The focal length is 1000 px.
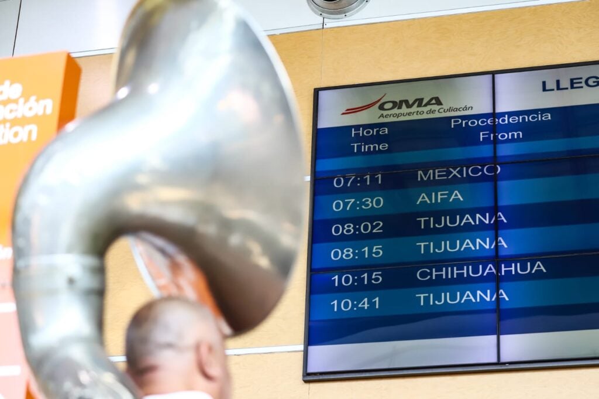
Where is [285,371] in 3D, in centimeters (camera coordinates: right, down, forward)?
(-4, 51, 301)

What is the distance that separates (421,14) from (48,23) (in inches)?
55.6

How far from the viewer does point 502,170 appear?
3.03m

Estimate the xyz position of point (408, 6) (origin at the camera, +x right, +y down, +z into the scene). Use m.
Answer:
(0.38, -0.67, 3.50)

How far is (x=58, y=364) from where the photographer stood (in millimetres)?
483

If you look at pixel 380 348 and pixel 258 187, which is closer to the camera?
pixel 258 187

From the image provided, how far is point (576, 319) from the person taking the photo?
9.05 feet

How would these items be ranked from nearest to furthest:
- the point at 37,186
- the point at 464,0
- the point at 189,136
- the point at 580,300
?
the point at 37,186, the point at 189,136, the point at 580,300, the point at 464,0

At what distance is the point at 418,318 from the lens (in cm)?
289

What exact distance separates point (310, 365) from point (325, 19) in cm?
128

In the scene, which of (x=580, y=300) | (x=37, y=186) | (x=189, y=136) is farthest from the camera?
(x=580, y=300)

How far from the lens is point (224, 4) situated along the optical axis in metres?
0.68

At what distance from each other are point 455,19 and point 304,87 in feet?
1.85

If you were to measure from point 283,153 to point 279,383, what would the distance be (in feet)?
7.90

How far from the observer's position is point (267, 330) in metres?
3.11

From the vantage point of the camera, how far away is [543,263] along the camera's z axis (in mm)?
2854

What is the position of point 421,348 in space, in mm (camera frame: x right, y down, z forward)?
(349, 425, 2871)

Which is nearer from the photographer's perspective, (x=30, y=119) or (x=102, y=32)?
(x=30, y=119)

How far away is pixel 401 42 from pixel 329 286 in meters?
0.93

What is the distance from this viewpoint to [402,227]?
9.93 feet

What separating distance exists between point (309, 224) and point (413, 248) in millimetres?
360

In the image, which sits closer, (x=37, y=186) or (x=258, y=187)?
(x=37, y=186)

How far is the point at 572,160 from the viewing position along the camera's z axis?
117 inches
